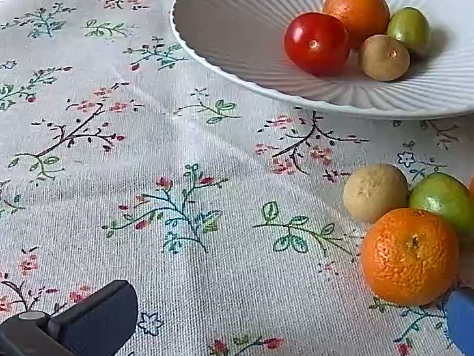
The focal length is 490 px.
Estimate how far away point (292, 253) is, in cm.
19.1
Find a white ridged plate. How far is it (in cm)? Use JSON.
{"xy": [233, 14], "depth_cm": 28.1}
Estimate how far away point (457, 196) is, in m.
0.18
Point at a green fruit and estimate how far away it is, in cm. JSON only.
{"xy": [439, 193], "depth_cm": 18.8}
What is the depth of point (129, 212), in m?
0.20
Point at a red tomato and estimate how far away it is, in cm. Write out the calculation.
Pixel: (316, 40)
Edges: (286, 30), (347, 56)
Size in pixels = sqrt((347 - 286)^2 + (56 - 30)^2) = 66 px
Actual size ≈ 3.6 cm
Distance from the camera = focal length * actual size / size in pixels = 490 * 3.6 / 66 = 26.7 cm
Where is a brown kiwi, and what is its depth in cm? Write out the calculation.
Pixel: (381, 55)
Edges: (384, 34), (384, 81)
Size in pixels = 81 - 34 = 47 px
Actual size ≈ 2.6 cm
Distance from the camera = focal length * actual size / size in pixels = 490 * 2.6 / 47 = 27.1 cm
